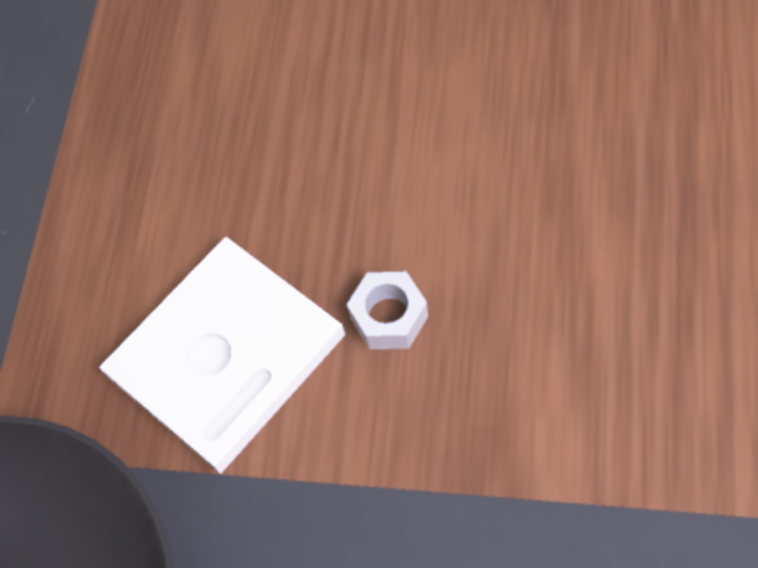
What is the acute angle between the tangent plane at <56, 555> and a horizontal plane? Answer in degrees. 2°.
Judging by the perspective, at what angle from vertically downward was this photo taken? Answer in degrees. 26°.
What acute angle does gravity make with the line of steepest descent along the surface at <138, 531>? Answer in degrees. 42°.
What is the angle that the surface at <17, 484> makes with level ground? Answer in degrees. 36°.
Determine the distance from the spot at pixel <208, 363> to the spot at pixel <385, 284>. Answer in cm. 9.2 centimeters.
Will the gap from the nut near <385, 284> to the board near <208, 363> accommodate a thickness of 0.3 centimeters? Yes.
